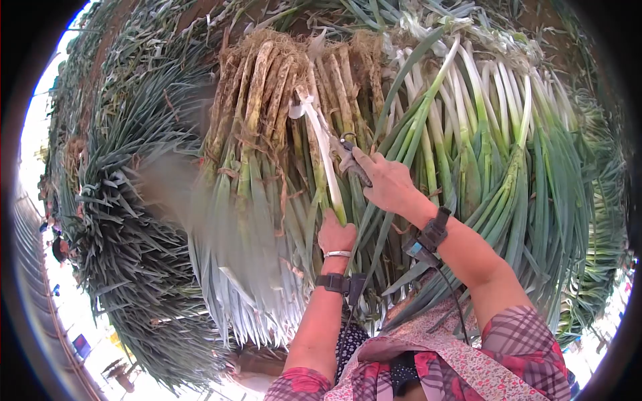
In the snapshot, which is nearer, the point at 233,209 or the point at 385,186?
the point at 385,186

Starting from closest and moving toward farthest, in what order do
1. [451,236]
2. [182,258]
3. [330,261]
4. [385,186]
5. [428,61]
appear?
[451,236] < [385,186] < [330,261] < [428,61] < [182,258]

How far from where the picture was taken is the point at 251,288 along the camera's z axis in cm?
50.3

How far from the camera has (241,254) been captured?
47.9cm

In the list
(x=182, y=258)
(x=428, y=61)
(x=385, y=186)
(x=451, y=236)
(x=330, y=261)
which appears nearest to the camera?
(x=451, y=236)

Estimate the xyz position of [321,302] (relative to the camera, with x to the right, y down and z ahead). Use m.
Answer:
(-0.013, 0.176, 0.349)

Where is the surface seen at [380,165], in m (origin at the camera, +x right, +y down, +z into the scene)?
(0.089, -0.070, 0.339)

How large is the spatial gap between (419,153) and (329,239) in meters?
0.328

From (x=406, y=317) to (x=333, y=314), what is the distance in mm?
308

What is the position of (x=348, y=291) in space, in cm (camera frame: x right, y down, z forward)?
(3.9, 17.0, 38.6)

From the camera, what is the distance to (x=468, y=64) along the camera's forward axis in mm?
391

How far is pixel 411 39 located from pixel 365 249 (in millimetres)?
671

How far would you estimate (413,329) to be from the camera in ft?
1.519

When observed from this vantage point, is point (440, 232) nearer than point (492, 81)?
Yes

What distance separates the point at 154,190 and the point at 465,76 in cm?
121.9

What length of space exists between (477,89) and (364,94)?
33.7cm

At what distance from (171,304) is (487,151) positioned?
133.3 centimetres

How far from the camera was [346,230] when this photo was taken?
434 millimetres

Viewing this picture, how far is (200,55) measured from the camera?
2.634ft

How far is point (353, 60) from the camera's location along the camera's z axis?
48.9 centimetres

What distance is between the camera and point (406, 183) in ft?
1.078

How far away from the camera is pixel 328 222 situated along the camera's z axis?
0.446 meters

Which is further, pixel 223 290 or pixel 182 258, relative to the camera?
pixel 182 258
